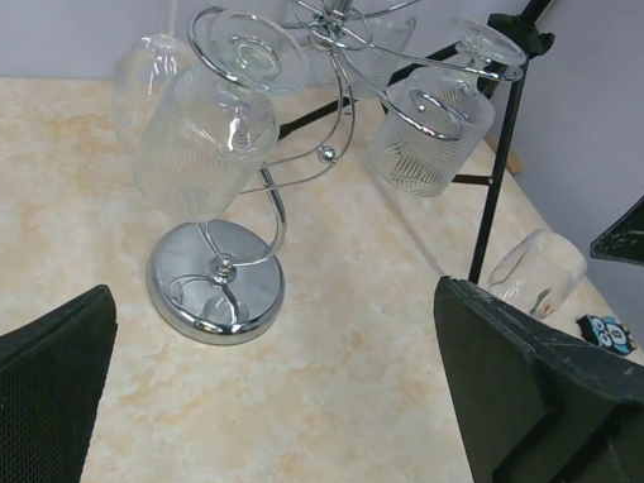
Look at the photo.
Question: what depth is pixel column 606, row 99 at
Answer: Around 859 mm.

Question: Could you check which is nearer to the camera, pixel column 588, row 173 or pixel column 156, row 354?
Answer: Pixel column 156, row 354.

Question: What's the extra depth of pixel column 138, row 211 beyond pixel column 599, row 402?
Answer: Around 517 mm.

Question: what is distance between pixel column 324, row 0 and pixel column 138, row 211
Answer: Around 349 mm.

